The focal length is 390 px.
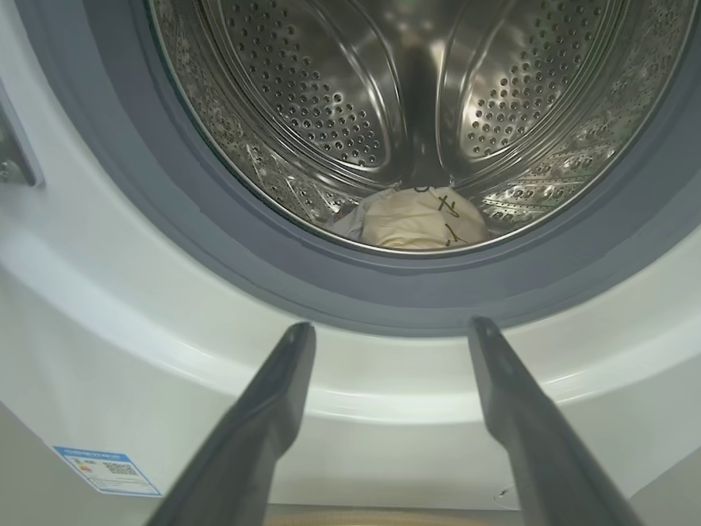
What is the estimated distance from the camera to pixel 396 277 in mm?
273

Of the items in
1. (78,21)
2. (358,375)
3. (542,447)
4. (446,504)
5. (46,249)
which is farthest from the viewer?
(446,504)

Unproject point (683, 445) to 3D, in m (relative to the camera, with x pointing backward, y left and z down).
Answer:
(-0.310, -0.300, 0.166)

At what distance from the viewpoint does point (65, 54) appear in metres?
0.15

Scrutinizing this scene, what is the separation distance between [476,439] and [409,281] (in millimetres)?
154

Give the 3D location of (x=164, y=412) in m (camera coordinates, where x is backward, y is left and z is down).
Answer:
(-0.303, 0.134, 0.109)

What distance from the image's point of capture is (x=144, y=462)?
36.3cm

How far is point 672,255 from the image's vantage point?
7.96 inches

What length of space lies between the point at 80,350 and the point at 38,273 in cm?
6.1

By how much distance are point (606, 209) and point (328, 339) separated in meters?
0.19

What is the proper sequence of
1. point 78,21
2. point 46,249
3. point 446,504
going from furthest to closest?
1. point 446,504
2. point 46,249
3. point 78,21

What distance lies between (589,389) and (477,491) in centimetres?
19.8

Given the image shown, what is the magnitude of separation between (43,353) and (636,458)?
0.48 meters

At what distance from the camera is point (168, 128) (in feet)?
0.65

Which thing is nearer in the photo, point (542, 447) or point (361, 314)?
point (542, 447)

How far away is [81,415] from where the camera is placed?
31.4 centimetres

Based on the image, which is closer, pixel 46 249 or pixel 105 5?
pixel 105 5

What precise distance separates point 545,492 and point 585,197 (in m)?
0.23

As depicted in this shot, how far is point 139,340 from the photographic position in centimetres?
25.5

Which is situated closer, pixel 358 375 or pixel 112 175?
pixel 112 175

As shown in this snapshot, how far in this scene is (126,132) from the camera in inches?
6.97

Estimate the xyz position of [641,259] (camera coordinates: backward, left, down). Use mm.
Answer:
(-203, -167, -2)

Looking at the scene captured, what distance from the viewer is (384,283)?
265mm
